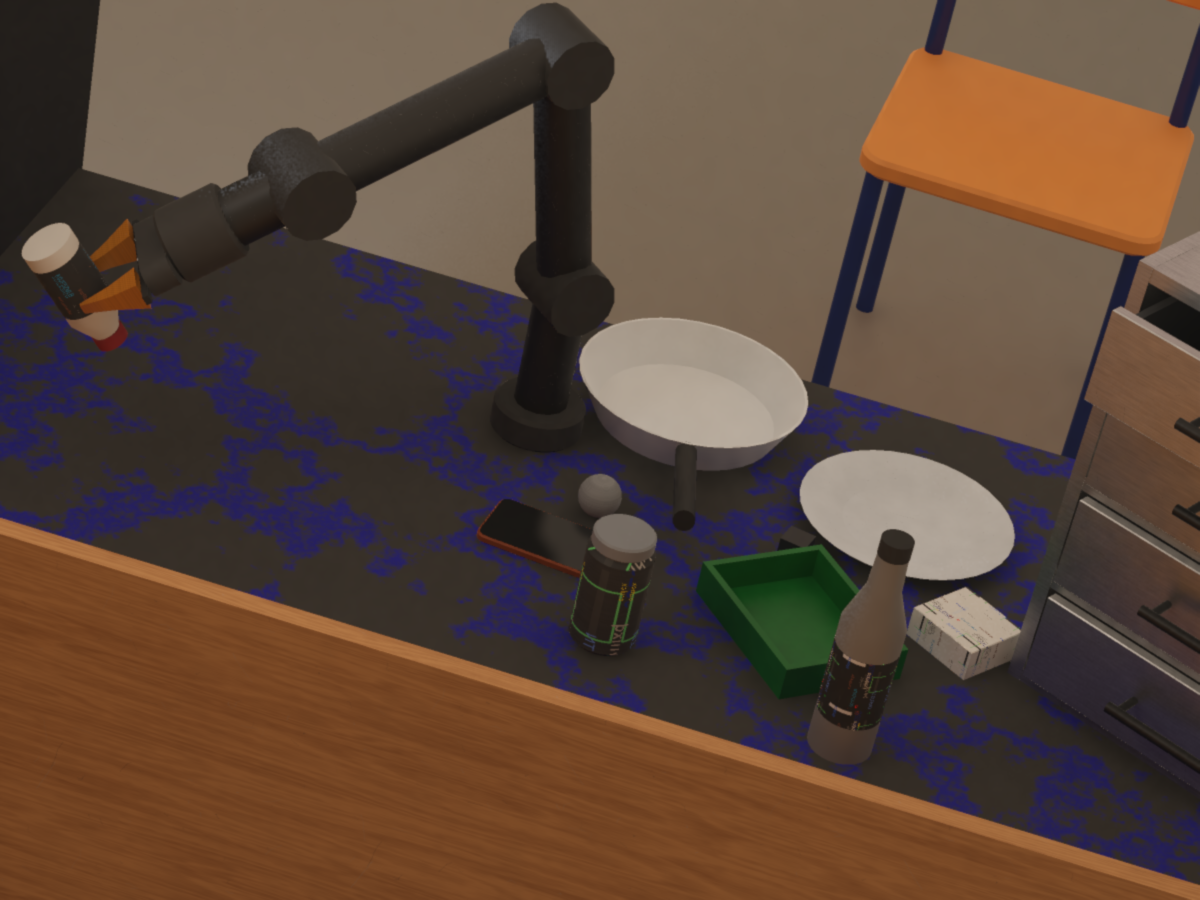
Q1. I'm wondering how far the phone seen at (536, 536) is from the jar seen at (613, 585). [m] Answer in a sentence.
A1. A straight line from the jar seen at (613, 585) to the phone seen at (536, 536) would be 0.19 m long.

Q2. How far away does the phone seen at (536, 536) sit from the point where this was shot (m)? Answer in a sentence.
A2. From the viewpoint of this photo, the phone seen at (536, 536) is 3.07 m away.

Q3. What distance separates the tray seen at (782, 612) from the camera (m)? Answer in a sentence.
A3. The camera depth at the tray seen at (782, 612) is 3.05 m.

Q4. Checking: how far is the plate seen at (911, 503) from my camera right now (m)? Tell me briefly.
A4. The depth of the plate seen at (911, 503) is 3.24 m.

Q5. What's the depth of the jar seen at (613, 585) in this frame (m)? Answer in a sentence.
A5. From the lens, the jar seen at (613, 585) is about 2.89 m away.

Q6. Which is the closer of the two, the point at (950, 870) or the point at (941, 636)? Answer in a sentence.
A6. Looking at the point at (950, 870) and the point at (941, 636), what sits nearer the lens is the point at (950, 870).

